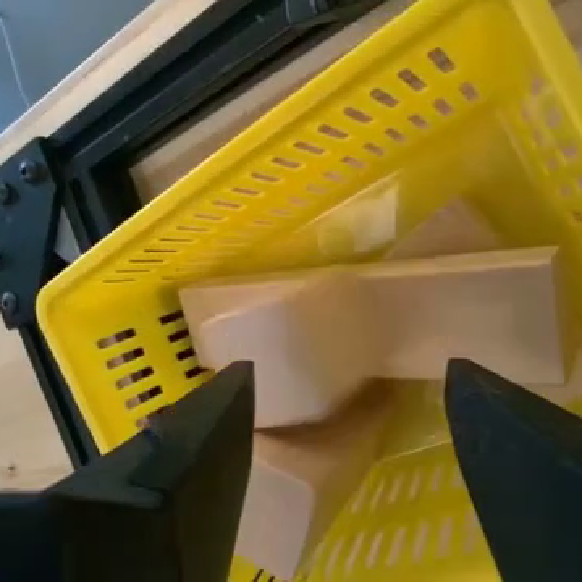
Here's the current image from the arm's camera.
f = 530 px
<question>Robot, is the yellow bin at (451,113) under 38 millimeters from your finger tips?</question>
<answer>Nope.</answer>
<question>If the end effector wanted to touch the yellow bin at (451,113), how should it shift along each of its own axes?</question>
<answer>Right 26 millimeters / up 53 millimeters / forward 45 millimeters.</answer>
